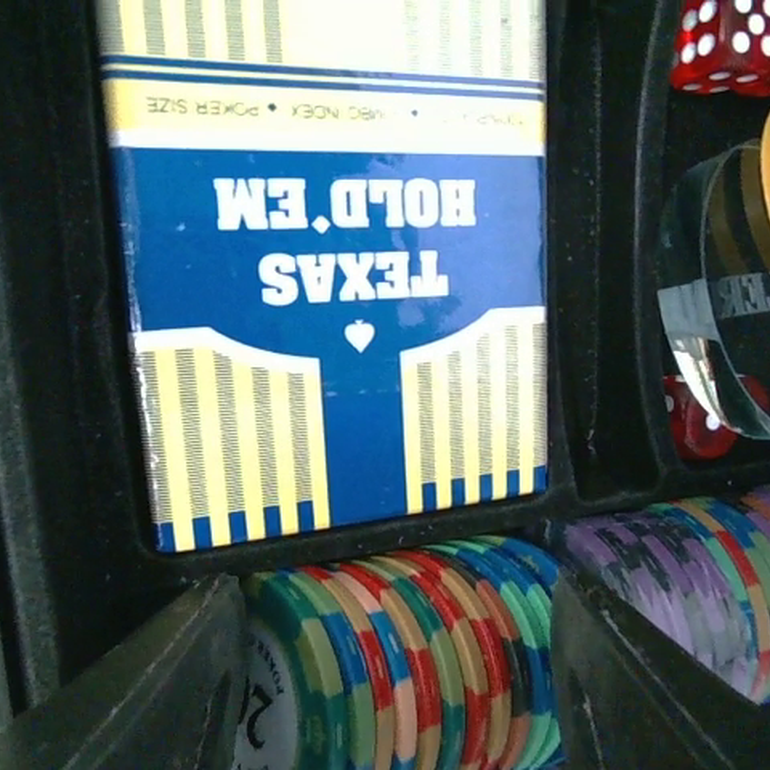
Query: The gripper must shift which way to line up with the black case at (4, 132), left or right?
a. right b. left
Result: b
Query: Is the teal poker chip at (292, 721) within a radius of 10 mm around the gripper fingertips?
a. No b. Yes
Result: a
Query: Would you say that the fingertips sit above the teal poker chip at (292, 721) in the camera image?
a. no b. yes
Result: b
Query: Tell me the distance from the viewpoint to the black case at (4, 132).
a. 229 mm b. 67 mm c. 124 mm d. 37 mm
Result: b
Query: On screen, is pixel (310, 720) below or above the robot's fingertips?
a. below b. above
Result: a
